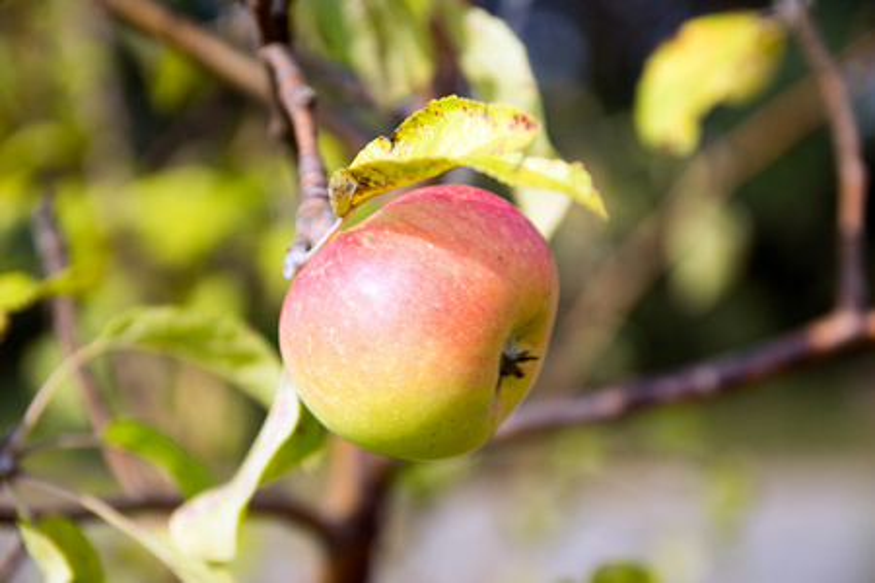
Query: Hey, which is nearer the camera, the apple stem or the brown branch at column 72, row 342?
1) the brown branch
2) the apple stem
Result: 2) the apple stem
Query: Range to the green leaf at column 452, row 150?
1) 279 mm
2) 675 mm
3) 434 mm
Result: 1) 279 mm
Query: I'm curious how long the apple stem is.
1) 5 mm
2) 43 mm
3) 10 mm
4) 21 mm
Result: 4) 21 mm
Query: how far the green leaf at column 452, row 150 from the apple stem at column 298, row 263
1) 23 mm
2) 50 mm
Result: 2) 50 mm
